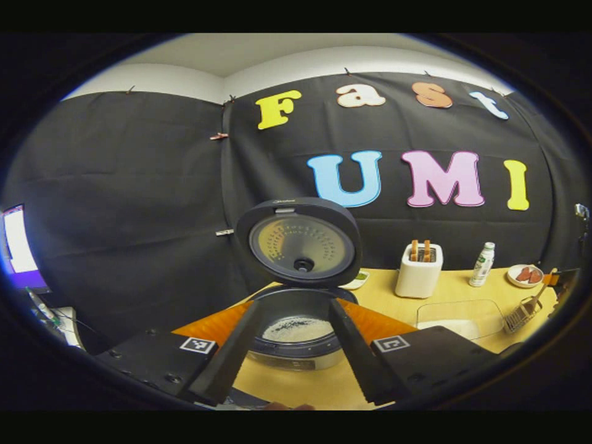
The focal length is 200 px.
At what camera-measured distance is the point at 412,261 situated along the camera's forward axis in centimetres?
52.9

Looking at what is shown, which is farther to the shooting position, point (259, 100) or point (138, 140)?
point (259, 100)

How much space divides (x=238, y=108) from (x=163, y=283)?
1.30 meters

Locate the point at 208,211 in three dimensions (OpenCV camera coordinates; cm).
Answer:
(-51.6, -6.9, 107.2)

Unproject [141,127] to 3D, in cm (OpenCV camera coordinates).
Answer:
(-80.4, -56.8, 67.3)

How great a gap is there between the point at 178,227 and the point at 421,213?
1189mm

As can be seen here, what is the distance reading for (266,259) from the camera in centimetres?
44.3

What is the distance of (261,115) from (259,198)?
23.08 inches

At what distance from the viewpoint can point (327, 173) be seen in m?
0.88

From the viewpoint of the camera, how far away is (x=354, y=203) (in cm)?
85.8

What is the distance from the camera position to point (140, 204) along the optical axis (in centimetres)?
74.3

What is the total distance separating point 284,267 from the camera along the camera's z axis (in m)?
0.44

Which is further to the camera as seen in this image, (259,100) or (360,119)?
(259,100)

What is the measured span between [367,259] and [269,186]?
64.9 centimetres

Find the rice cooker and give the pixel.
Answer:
(297,345)

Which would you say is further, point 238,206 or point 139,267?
point 238,206

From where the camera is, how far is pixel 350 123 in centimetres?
78.8

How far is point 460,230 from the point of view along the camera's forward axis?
62.8 cm
